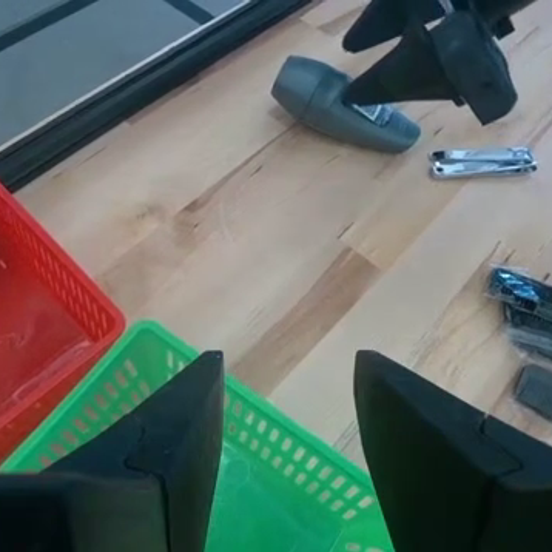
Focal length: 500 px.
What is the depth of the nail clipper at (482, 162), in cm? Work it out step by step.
Physical size ≈ 7.8 cm
Edges: (429, 165), (533, 160)
Size in pixels = sqrt((533 - 429)^2 + (165 - 160)^2) = 104 px
Distance = focal length * physical size / size in pixels = 500 * 7.8 / 104 = 37.5 cm
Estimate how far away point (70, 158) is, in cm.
36.6
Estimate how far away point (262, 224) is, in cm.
34.3
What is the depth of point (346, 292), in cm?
31.9
